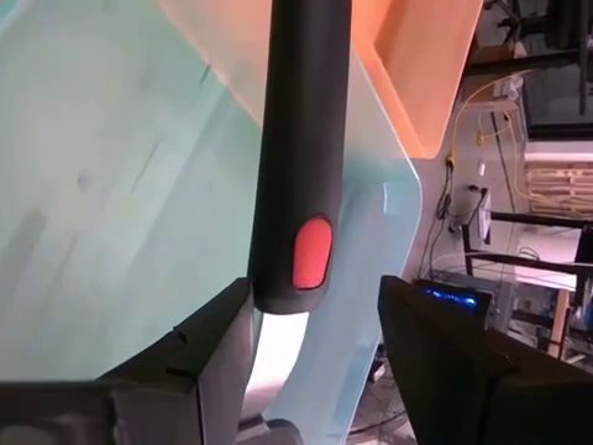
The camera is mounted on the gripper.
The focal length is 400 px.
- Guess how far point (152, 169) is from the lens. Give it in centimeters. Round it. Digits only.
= 16
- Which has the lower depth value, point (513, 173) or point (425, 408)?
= point (425, 408)
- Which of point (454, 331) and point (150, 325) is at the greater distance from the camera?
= point (150, 325)
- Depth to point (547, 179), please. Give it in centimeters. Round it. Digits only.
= 436
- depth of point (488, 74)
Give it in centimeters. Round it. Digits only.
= 287
